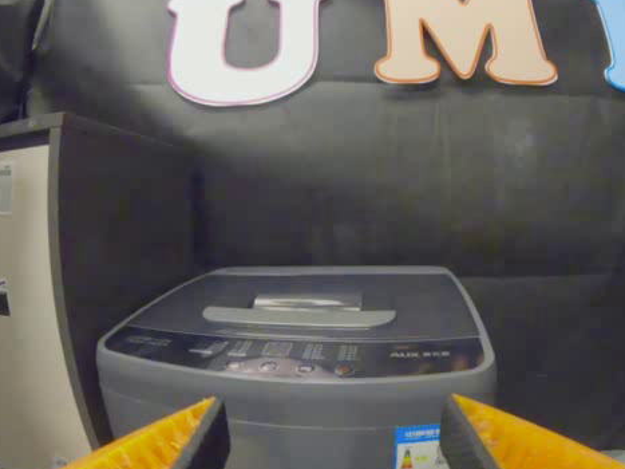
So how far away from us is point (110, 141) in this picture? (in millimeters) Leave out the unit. 443
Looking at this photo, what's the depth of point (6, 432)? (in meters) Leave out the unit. 0.378
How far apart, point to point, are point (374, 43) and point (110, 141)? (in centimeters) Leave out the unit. 47.0
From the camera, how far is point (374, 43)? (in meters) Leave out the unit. 0.669
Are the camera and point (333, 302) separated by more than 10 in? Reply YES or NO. YES
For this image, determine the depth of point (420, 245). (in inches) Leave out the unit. 27.0
